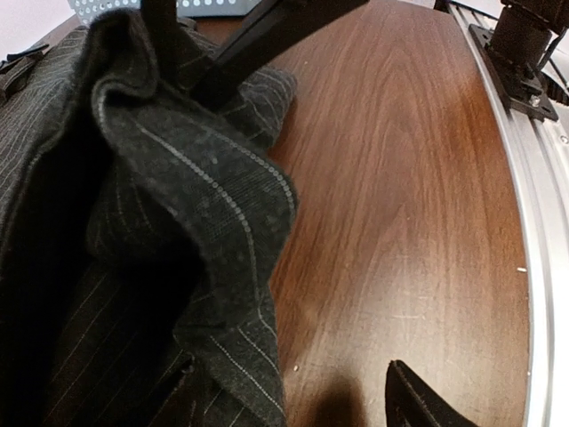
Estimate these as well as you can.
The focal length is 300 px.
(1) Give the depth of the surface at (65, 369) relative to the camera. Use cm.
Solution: 10.1 cm
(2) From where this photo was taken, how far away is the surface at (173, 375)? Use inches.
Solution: 3.1 in
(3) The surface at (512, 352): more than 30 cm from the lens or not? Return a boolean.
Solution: False
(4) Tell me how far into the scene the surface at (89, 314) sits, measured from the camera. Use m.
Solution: 0.115 m
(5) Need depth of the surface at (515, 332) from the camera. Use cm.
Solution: 11.8 cm
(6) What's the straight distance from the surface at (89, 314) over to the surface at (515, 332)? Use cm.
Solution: 21.2 cm
